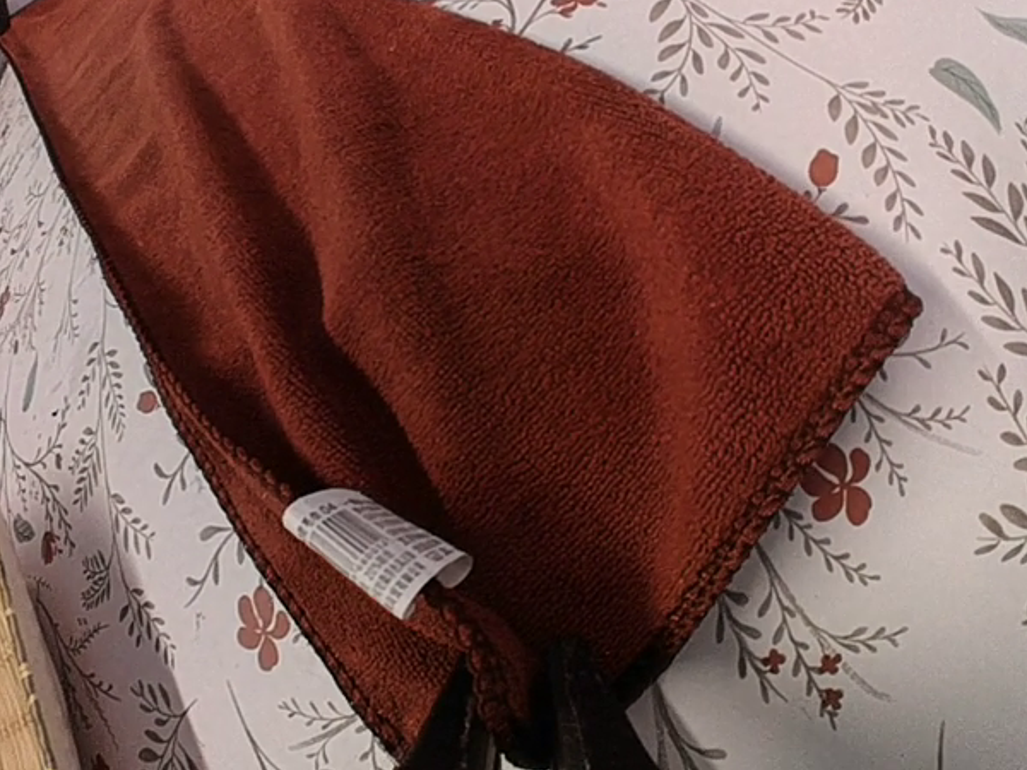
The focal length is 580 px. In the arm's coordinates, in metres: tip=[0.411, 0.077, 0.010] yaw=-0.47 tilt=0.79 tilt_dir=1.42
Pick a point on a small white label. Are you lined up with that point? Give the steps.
Small white label: pixel (389, 556)
Going straight down, the gripper lands at: (533, 652)
Error right in the image ≈ -0.012 m
Error up in the image ≈ 0.019 m
Image right, in the arm's axes = (cos(yaw), sin(yaw)) = (cos(-0.47), sin(-0.47)) = (0.892, -0.453)
Image up, in the arm's axes = (-sin(yaw), cos(yaw)) = (0.453, 0.892)
Move = error right × image right + error up × image up = -0.012 × (0.892, -0.453) + 0.019 × (0.453, 0.892) = (-0.002, 0.022) m
Goal = tip + move = (0.411, 0.077) + (-0.002, 0.022) = (0.409, 0.099) m
Length of the move = √((-0.002)² + 0.022²) = 0.022 m
Lined up (within 0.02 m)? 0.022 ≥ 0.02, so no
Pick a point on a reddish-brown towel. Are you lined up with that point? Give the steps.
Reddish-brown towel: pixel (428, 269)
Going straight down, the gripper lands at: (533, 652)
Error right in the image ≈ -0.019 m
Error up in the image ≈ 0.077 m
Image right, in the arm's axes = (cos(yaw), sin(yaw)) = (cos(-0.47), sin(-0.47)) = (0.892, -0.453)
Image up, in the arm's axes = (-sin(yaw), cos(yaw)) = (0.453, 0.892)
Move = error right × image right + error up × image up = -0.019 × (0.892, -0.453) + 0.077 × (0.453, 0.892) = (0.018, 0.077) m
Goal = tip + move = (0.411, 0.077) + (0.018, 0.077) = (0.429, 0.154) m
Length of the move = √(0.018² + 0.077²) = 0.079 m
Lined up (within 0.02 m)? 0.079 ≥ 0.02, so no
